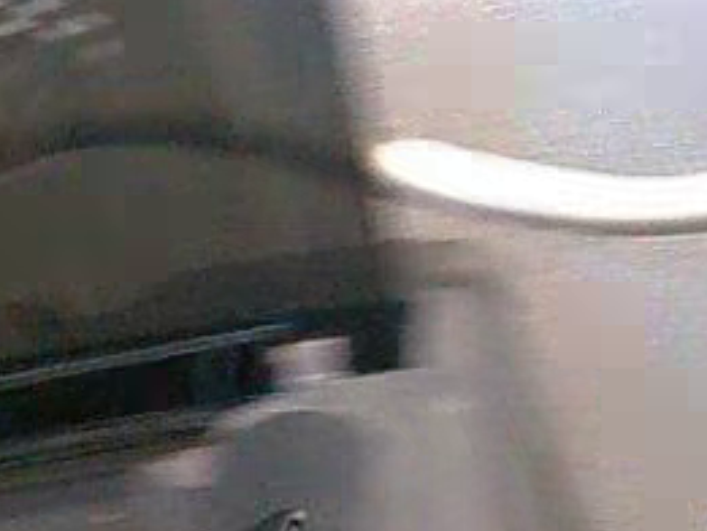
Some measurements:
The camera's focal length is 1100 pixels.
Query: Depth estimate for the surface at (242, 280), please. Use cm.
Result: 38.1 cm or so.
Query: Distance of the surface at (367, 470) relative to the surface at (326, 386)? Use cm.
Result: 2.8 cm
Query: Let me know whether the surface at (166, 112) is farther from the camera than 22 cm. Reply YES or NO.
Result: YES
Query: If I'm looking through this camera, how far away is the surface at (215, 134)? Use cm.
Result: Estimated at 35.9 cm.
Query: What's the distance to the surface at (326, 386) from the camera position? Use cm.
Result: Close to 33.1 cm.
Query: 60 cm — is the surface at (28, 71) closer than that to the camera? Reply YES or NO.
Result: YES
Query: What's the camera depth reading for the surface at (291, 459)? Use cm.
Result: It's roughly 33.2 cm from the lens.
